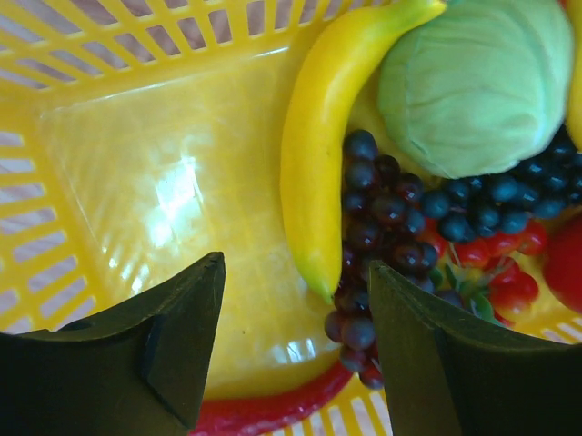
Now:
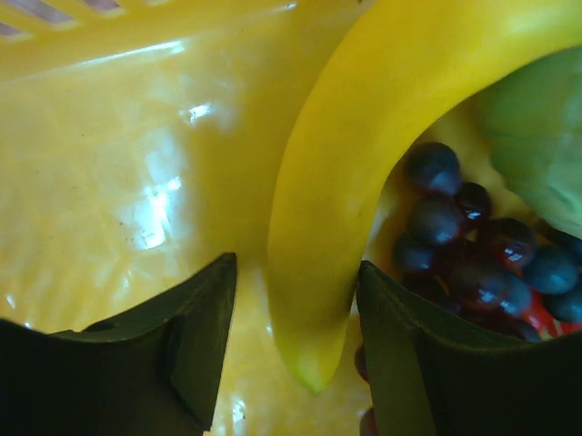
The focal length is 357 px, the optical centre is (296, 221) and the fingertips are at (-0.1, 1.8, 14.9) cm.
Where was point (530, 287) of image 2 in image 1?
[424, 215]
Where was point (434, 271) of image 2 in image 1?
[365, 210]
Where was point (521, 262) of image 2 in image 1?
[414, 198]
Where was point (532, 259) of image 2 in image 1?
[421, 196]
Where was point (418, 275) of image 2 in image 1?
[357, 214]
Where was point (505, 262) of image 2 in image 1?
[405, 199]
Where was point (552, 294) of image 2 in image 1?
[437, 219]
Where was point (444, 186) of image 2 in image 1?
[366, 154]
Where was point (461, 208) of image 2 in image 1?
[378, 168]
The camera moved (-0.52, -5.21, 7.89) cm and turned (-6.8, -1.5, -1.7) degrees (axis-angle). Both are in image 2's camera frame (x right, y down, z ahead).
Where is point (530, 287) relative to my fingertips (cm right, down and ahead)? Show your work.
In image 1: (424, 215)
Lens distortion: small
Corrected for the turn = (424, 215) rotated by (6.8, 1.5, 1.7) degrees = (437, 176)
Shift in y = 176 − 287 = -111 px
Pixels from centre = 176 − 221 = -45 px
Depth = (focal length × move down − pixels from centre × move ahead) ÷ shift = (357 × (-5.21) − (-45) × 7.89) ÷ (-111) = (-1859.97 − (-355.05)) ÷ (-111) = -1504.92 ÷ (-111) = 13.6 cm
Right of the camera ≈ 9.1 cm
Down from the camera ≈ 2.5 cm
Offset = (right, down, depth) − fingertips = (9.1, 2.5, 13.6) − (-0.1, 1.8, 14.9) = (9.2, 0.7, -1.3) cm
Between the fingers? no
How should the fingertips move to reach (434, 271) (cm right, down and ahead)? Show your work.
In image 1: (365, 210)
Lens distortion: small
Corrected for the turn = (365, 210) rotated by (6.8, 1.5, 1.7) degrees = (376, 169)
Shift in y = 169 − 271 = -102 px
Pixels from centre = 169 − 221 = -52 px
Depth = (focal length × move down − pixels from centre × move ahead) ÷ shift = (357 × (-5.21) − (-52) × 7.89) ÷ (-102) = (-1859.97 − (-410.28)) ÷ (-102) = -1449.69 ÷ (-102) = 14.2 cm
Right of the camera = (x − centre x) × depth ÷ focal length = (434 − 296) × 14.2 ÷ 357 = 5.5 cm
Down from the camera = (y − centre y) × depth ÷ focal length = (271 − 221) × 14.2 ÷ 357 = 2.0 cm
Offset = (right, down, depth) − fingertips = (5.5, 2.0, 14.2) − (-0.1, 1.8, 14.9) = (5.6, 0.2, -0.7) cm
Between the fingers? no
